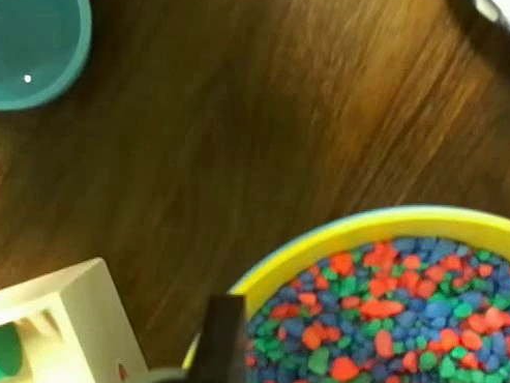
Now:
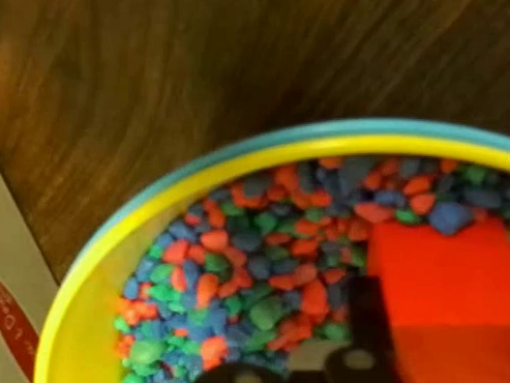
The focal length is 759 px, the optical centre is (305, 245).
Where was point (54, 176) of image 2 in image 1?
[160, 300]
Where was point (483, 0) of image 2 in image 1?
[452, 136]
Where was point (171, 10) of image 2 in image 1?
[247, 166]
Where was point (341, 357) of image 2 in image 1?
on the gripper
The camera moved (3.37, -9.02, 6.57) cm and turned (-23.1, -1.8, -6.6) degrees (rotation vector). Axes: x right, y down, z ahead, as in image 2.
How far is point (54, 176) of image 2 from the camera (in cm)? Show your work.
Match in image 1: (160, 300)
Lens distortion: small
With the camera's turn undone = (160, 300) rotated by (23.1, 1.8, 6.6) degrees = (190, -32)
Shift in y = -32 − 176 = -208 px
Pixels from centre = -32 − 245 = -277 px
Depth = (focal length × move down − pixels from centre × move ahead) / shift = (759 × (-9.02) − (-277) × 6.57) / (-208) = (-6846.18 − (-1819.89)) / (-208) = -5026.29 / (-208) = 24.2 cm
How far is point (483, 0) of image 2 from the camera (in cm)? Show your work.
Match in image 1: (452, 136)
Lens distortion: small
With the camera's turn undone = (452, 136) rotated by (23.1, 1.8, 6.6) degrees = (535, -194)
Shift in y = -194 − 0 = -194 px
Pixels from centre = -194 − 245 = -439 px
Depth = (focal length × move down − pixels from centre × move ahead) / shift = (759 × (-9.02) − (-439) × 6.57) / (-194) = (-6846.18 − (-2884.23)) / (-194) = -3961.95 / (-194) = 20.4 cm
